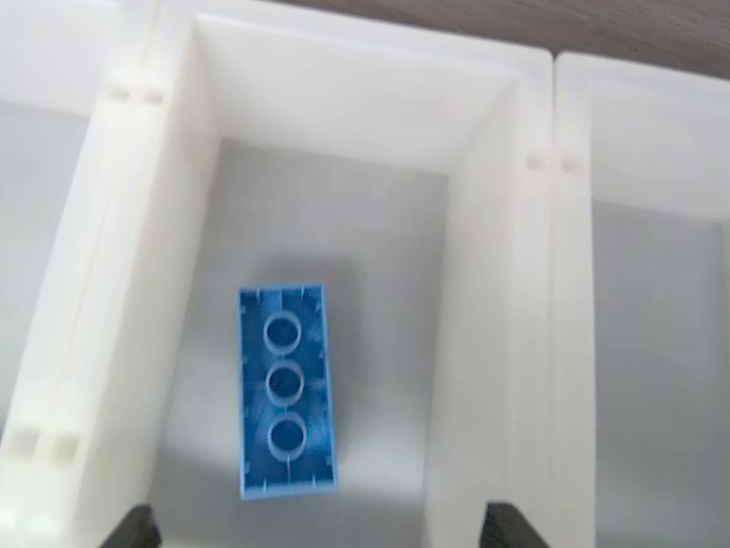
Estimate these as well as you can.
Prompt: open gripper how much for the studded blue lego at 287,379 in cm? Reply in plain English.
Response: It's about 3.0 cm across.

